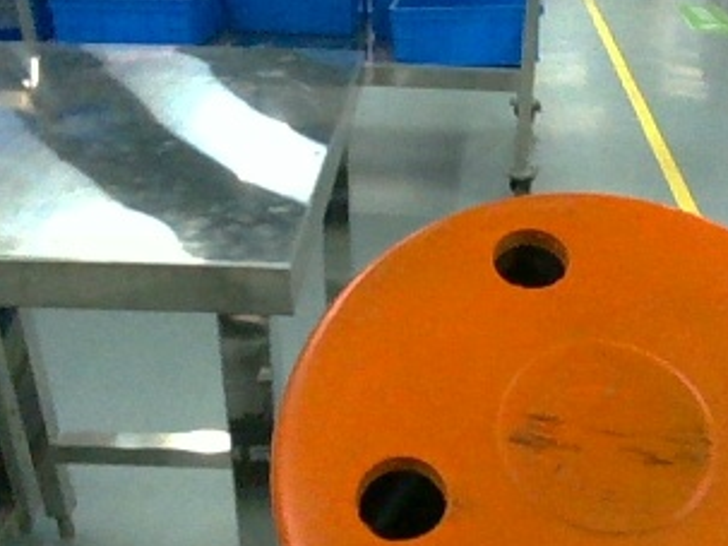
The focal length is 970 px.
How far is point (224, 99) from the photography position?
3.440 feet

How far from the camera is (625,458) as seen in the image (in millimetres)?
62

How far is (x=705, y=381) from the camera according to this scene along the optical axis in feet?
0.212

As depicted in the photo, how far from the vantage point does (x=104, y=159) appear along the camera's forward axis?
88.2 cm

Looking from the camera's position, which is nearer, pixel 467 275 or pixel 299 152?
pixel 467 275

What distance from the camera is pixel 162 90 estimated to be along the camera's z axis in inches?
42.33

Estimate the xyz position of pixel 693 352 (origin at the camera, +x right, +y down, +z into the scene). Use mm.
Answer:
(23, 6, 65)

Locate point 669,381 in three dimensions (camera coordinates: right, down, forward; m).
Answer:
(0.021, 0.007, 0.064)

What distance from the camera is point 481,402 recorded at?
65mm

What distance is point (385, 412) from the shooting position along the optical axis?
0.064 metres

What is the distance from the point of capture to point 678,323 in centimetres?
6.6

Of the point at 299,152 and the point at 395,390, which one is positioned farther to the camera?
the point at 299,152

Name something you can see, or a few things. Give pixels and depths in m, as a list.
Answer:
- orange cap (609, 530): 0.061 m

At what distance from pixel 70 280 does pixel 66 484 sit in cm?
95.9

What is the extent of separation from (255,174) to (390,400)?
2.587ft
